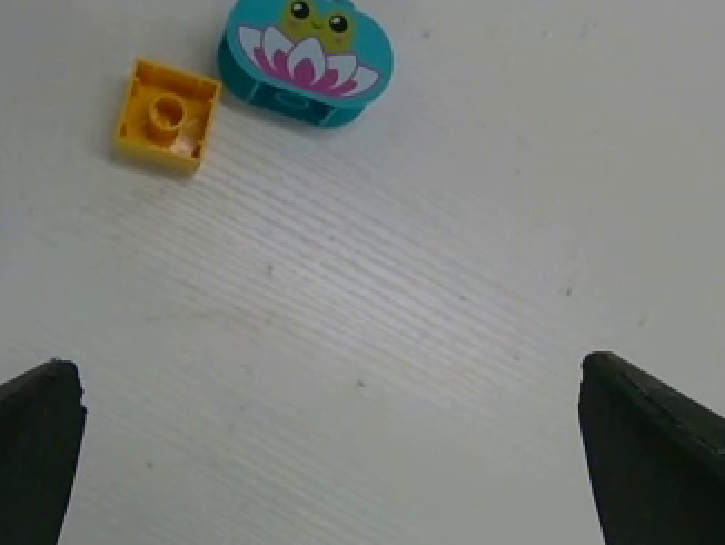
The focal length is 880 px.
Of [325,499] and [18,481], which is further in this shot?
[325,499]

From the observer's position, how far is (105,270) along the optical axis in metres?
0.32

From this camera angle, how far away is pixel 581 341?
14.78 inches

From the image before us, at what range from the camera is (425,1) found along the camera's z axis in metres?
0.37

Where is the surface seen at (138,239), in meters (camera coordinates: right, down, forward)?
(-0.083, -0.012, 0.328)

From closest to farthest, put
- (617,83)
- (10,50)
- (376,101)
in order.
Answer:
1. (10,50)
2. (376,101)
3. (617,83)

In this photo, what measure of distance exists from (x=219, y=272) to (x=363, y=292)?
0.06 metres

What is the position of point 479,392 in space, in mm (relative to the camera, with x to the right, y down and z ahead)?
(48, 49, 360)

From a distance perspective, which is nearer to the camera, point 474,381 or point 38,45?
point 38,45

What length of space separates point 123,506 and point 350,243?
0.13 meters

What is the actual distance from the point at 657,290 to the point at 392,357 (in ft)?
0.41

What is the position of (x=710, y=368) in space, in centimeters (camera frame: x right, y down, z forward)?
(15.6, 4.3, 39.2)

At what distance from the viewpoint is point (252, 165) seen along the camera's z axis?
342 millimetres

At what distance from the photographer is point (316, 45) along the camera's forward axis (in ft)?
1.05

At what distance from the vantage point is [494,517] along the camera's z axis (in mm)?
357

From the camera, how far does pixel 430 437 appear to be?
35.2cm

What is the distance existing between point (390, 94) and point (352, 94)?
0.04m

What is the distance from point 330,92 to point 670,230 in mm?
173

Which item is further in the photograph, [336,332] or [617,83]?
[617,83]

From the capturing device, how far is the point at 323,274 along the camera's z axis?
1.136 feet

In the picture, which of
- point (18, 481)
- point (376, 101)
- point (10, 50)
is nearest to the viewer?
point (18, 481)

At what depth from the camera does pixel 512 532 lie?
35.8 cm

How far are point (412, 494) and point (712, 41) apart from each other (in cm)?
25.1
